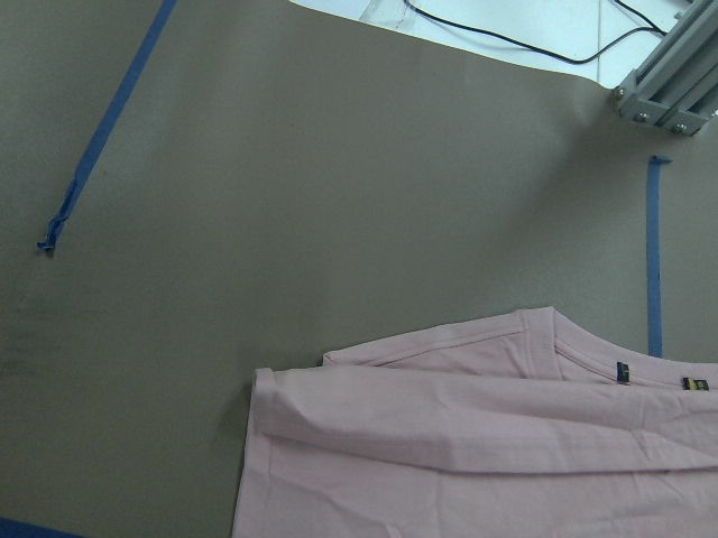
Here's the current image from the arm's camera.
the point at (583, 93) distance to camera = 43 cm
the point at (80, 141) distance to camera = 35 cm
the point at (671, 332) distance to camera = 36 cm
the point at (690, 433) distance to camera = 33 cm
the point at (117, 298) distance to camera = 31 cm
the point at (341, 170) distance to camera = 37 cm
